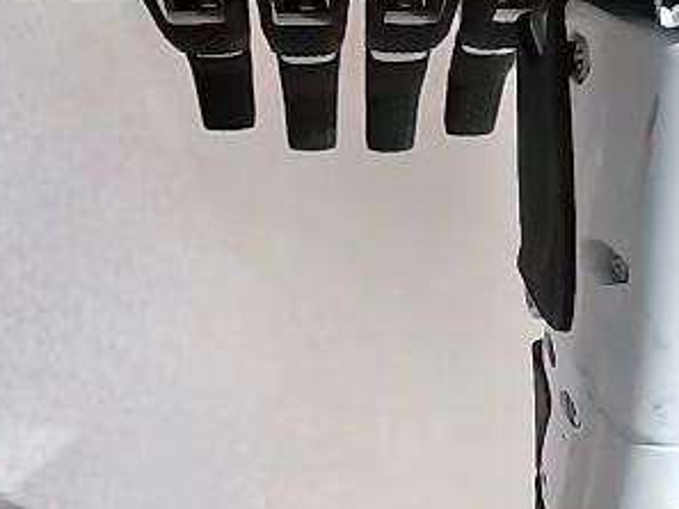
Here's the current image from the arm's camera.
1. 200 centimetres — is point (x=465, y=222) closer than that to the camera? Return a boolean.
True
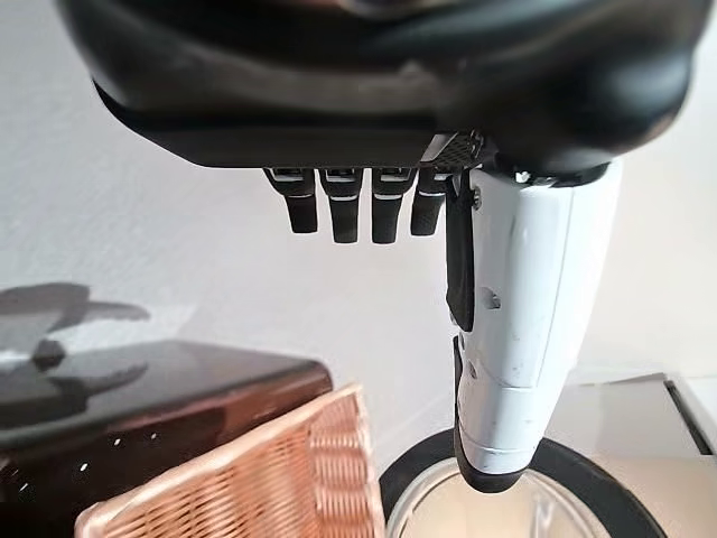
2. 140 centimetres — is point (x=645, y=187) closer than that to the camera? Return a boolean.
True
